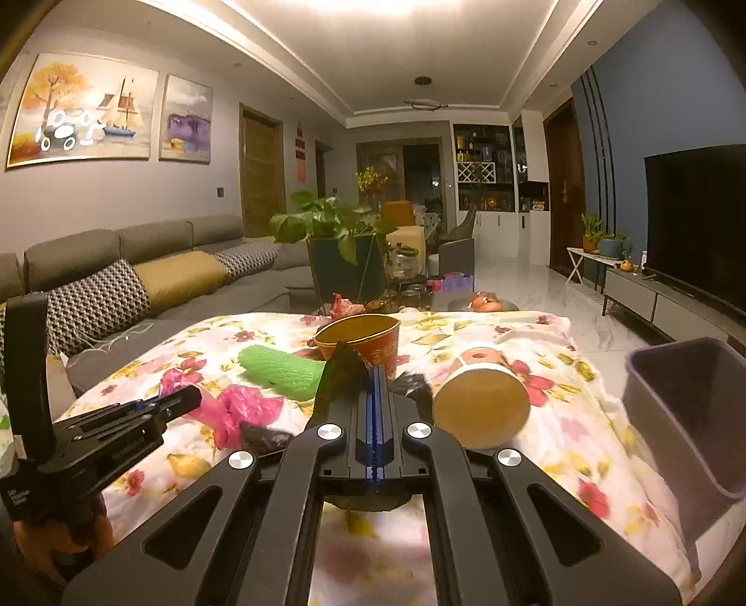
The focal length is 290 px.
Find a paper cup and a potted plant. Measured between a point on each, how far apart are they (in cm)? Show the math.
Paper cup: pixel (483, 404), depth ≈ 18.3 cm
Potted plant: pixel (345, 238), depth ≈ 54.3 cm
Gap across the image ≈ 23.6 cm
Depth gap = 54.3 − 18.3 = 36.0 cm
Straight-line distance = √(gap across the image² + depth gap²) = √(23.6² + 36.0²) = 43.0 cm
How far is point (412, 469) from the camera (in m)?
0.07
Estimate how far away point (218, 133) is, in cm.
204.3
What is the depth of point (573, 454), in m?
0.16
